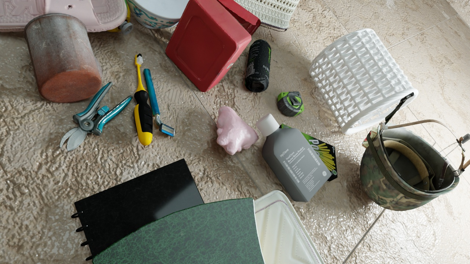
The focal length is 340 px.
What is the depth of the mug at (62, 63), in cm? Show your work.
Edge pixels: (52, 13), (73, 102)
True size across the line of sight ~ 14.4 cm
Size in pixels = sqrt((73 - 52)**2 + (102 - 13)**2) = 91 px
Distance from the camera = focal length * true size / size in pixels = 340 * 14.4 / 91 = 53.8 cm
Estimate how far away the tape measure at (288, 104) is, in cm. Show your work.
Edge pixels: (276, 105), (303, 105)
True size across the line of sight ~ 6.3 cm
Size in pixels = 303 - 276 = 27 px
Distance from the camera = focal length * true size / size in pixels = 340 * 6.3 / 27 = 79.3 cm
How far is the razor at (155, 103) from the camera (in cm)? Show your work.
Edge pixels: (143, 69), (172, 136)
True size across the line of sight ~ 13.1 cm
Size in pixels = sqrt((172 - 143)**2 + (136 - 69)**2) = 73 px
Distance from the camera = focal length * true size / size in pixels = 340 * 13.1 / 73 = 61.0 cm
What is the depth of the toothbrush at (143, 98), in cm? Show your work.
Edge pixels: (141, 55), (141, 143)
True size across the line of sight ~ 15.5 cm
Size in pixels = 143 - 55 = 88 px
Distance from the camera = focal length * true size / size in pixels = 340 * 15.5 / 88 = 59.9 cm
